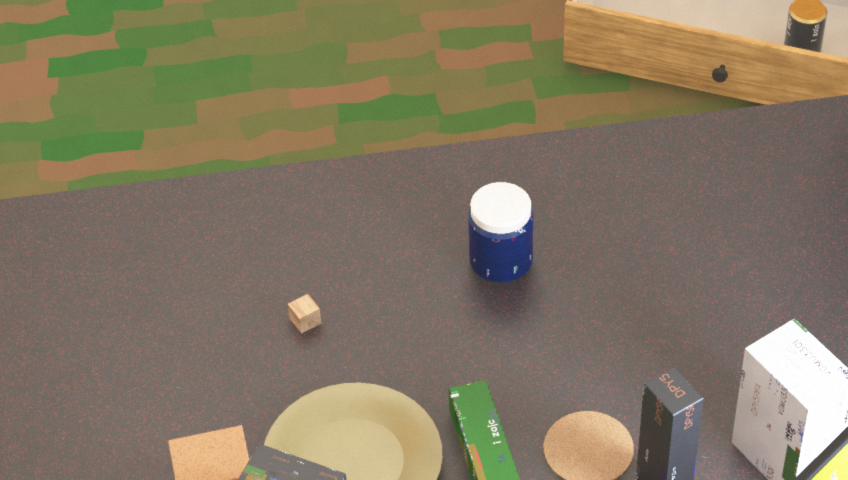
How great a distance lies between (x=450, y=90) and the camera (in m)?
3.551

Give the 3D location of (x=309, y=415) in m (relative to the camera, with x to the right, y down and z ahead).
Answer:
(-0.126, 0.194, 2.211)

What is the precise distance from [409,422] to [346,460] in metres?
0.082

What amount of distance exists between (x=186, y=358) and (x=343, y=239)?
0.247 meters

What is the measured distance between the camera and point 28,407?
88.34 inches

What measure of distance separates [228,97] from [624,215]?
1313mm

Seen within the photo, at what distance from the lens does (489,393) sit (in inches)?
86.02

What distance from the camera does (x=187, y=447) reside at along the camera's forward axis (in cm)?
208.2

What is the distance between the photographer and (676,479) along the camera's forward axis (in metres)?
2.076

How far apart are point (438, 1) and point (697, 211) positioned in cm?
139.6

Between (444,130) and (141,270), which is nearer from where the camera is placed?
(141,270)

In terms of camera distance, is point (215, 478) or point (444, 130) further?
point (444, 130)

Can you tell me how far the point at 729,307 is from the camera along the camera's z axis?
90.80 inches

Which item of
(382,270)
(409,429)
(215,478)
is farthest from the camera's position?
(382,270)

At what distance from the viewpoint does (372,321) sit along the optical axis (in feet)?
7.577

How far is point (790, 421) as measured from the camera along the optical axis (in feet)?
6.712

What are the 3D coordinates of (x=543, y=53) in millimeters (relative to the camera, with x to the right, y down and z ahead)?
(215, -336, 3606)
